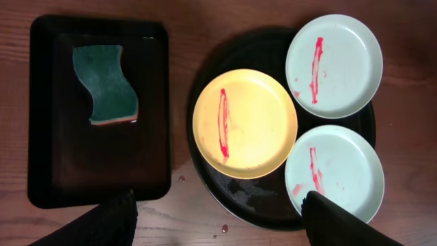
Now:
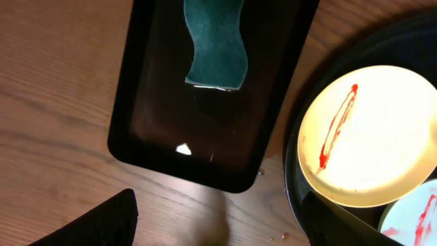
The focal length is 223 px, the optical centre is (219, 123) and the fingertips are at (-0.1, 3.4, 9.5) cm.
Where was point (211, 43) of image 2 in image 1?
[103, 89]
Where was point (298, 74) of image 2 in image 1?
[181, 95]
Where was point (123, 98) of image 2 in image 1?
[37, 153]
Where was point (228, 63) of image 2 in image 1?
[120, 99]
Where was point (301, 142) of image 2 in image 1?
[201, 142]
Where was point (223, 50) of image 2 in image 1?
[114, 91]
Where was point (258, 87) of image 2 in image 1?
[153, 112]
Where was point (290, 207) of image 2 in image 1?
[215, 199]
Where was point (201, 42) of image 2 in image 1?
[96, 90]
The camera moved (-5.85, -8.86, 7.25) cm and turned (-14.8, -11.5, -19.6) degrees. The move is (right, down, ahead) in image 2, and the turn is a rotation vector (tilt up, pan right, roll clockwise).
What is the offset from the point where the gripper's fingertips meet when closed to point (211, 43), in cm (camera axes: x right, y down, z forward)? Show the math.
Match in image 1: (103, 89)
Lens distortion: small
Without the rotation = (103, 89) rotated by (14.8, 11.5, 19.6) degrees = (174, 1)
Shift in y = 1 - 43 = -42 px
Pixels from centre = 1 - 123 = -122 px
Depth = (focal length * move down - pixels from centre * move ahead) / shift = (223 * (-8.86) - (-122) * 7.25) / (-42) = (-1975.78 - (-884.5)) / (-42) = -1091.28 / (-42) = 26.0 cm
Right of the camera = (x - centre x) * depth / focal length = (211 - 219) * 26.0 / 223 = -0.9 cm
Down from the camera = (y - centre y) * depth / focal length = (43 - 123) * 26.0 / 223 = -9.3 cm
Offset = (right, down, depth) - fingertips = (-0.9, -9.3, 26.0) - (-0.1, 3.4, 9.5) = (-0.8, -12.7, 16.5) cm
Between the fingers? no
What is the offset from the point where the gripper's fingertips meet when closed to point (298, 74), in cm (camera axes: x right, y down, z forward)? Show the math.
Match in image 1: (181, 95)
Lens distortion: small
Without the rotation = (181, 95) rotated by (14.8, 11.5, 19.6) degrees = (247, 30)
Shift in x = 247 - 298 = -51 px
Pixels from centre = 247 - 219 = 28 px
Depth = (focal length * move right - pixels from centre * move ahead) / shift = (223 * (-5.85) - 28 * 7.25) / (-51) = (-1304.55 - 203) / (-51) = -1507.55 / (-51) = 29.6 cm
Right of the camera = (x - centre x) * depth / focal length = (298 - 219) * 29.6 / 223 = 10.5 cm
Down from the camera = (y - centre y) * depth / focal length = (74 - 123) * 29.6 / 223 = -6.5 cm
Offset = (right, down, depth) - fingertips = (10.5, -6.5, 29.6) - (-0.1, 3.4, 9.5) = (10.6, -9.9, 20.1) cm
Between the fingers? no
